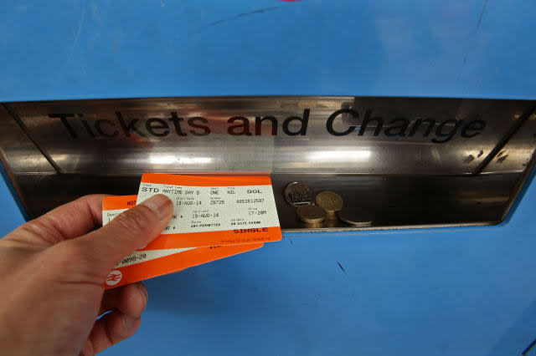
How long is it, the train ticket @ (x=157, y=256)?
0.083 m
How far from the camera would you say the train ticket @ (x=157, y=256) is?
0.166 m
